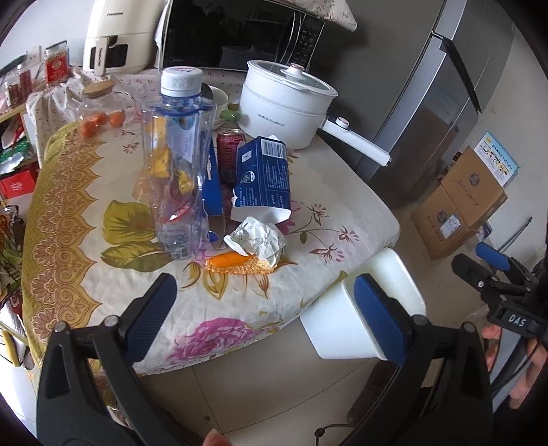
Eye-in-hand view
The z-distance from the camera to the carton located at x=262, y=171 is 26.8 cm.
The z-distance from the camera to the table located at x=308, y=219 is 37.6 cm.
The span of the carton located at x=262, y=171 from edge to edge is 7.1 cm.
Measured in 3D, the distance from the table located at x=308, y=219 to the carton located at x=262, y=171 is 14.9 cm.
